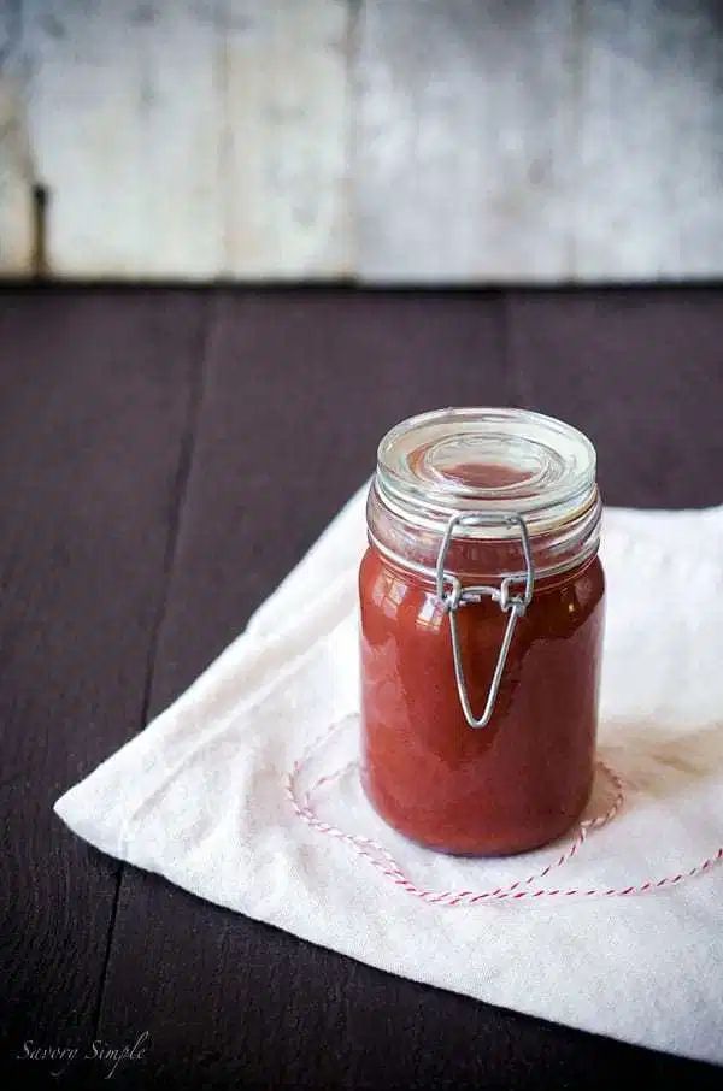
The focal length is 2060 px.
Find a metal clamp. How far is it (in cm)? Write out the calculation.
Position in the image: (477, 596)
Edge pixels: (477, 726), (487, 514)
Span in pixels = √((487 - 477)² + (726 - 514)²) = 212 px
Physical span ≈ 6.7 cm
Distance = focal length · physical span / span in pixels = 2060 · 6.7 / 212 = 65.1 cm
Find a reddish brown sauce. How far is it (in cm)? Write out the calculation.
Position in the image: (521, 731)
Edge pixels: (475, 548), (489, 854)
Span in pixels = √((489 - 475)² + (854 - 548)²) = 306 px
Physical span ≈ 10.1 cm
Distance = focal length · physical span / span in pixels = 2060 · 10.1 / 306 = 68.0 cm
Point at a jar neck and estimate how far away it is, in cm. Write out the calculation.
Position in the image: (482, 541)
Edge pixels: (369, 536), (598, 543)
Span in pixels = √((598 - 369)² + (543 - 536)²) = 229 px
Physical span ≈ 7.3 cm
Distance = focal length · physical span / span in pixels = 2060 · 7.3 / 229 = 65.7 cm
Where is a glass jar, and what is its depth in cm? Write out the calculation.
Position in the image: (482, 629)
Edge pixels: (475, 853), (486, 412)
Span in pixels = √((486 - 475)² + (853 - 412)²) = 441 px
Physical span ≈ 14.4 cm
Distance = focal length · physical span / span in pixels = 2060 · 14.4 / 441 = 67.3 cm
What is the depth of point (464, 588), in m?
0.656
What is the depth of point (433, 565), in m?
0.662
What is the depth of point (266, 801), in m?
0.721
